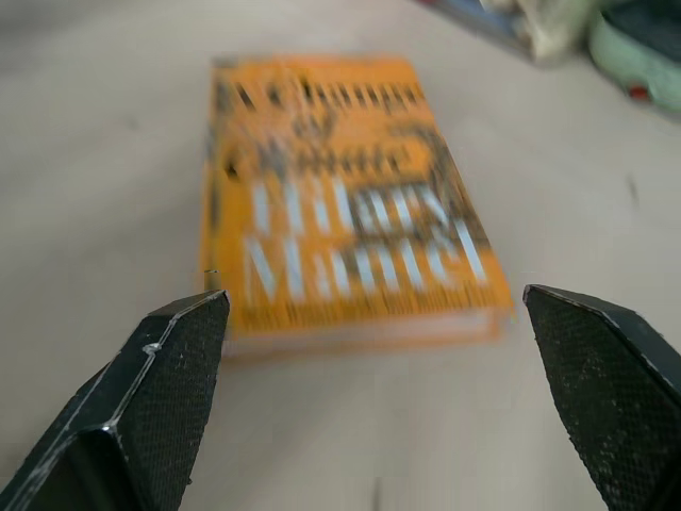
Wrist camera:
Compute the depth of pixel column 450, row 178 in camera coordinates. Report lengths in millimetres. 267
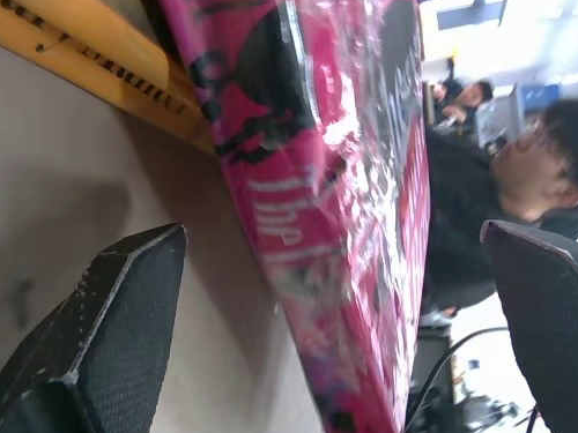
Compute the depth of pixel column 321, row 409 in camera coordinates. Report lengths in millimetres. 146
